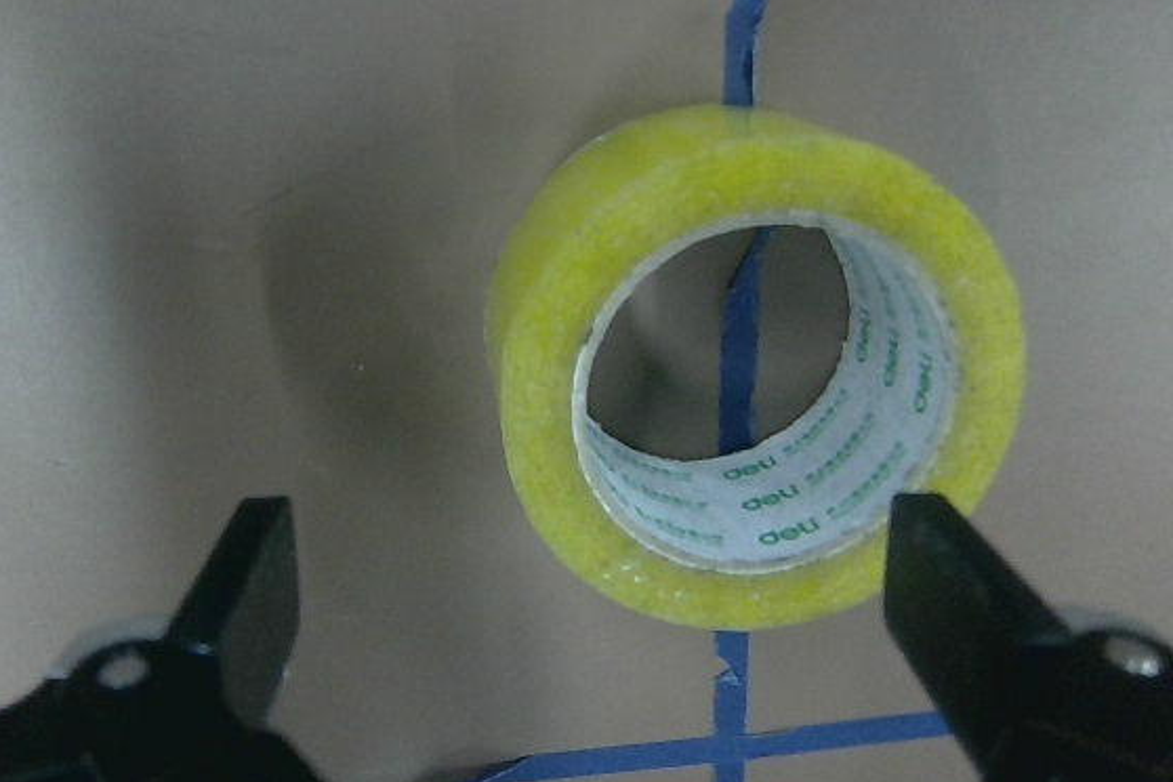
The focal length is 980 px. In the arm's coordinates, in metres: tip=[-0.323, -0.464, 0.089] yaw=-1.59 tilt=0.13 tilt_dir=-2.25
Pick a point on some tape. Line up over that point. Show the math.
Tape: at (764, 537)
Where the gripper would land: (557, 416)
Gap right in the image ≈ 0.050 m
Gap up in the image ≈ -0.039 m
Image right, in the arm's axes = (cos(yaw), sin(yaw)) = (cos(-1.59), sin(-1.59)) = (-0.019, -1.000)
Image up, in the arm's axes = (-sin(yaw), cos(yaw)) = (1.000, -0.019)
Move = gap right × image right + gap up × image up = 0.050 × (-0.019, -1.000) + (-0.039) × (1.000, -0.019) = (-0.040, -0.049) m
Target = tip + move = (-0.323, -0.464) + (-0.040, -0.049) = (-0.363, -0.513) m
Distance to move = √((-0.040)² + (-0.049)²) = 0.063 m
Lined up before moving (within 0.02 m)? 0.063 ≥ 0.02, so no
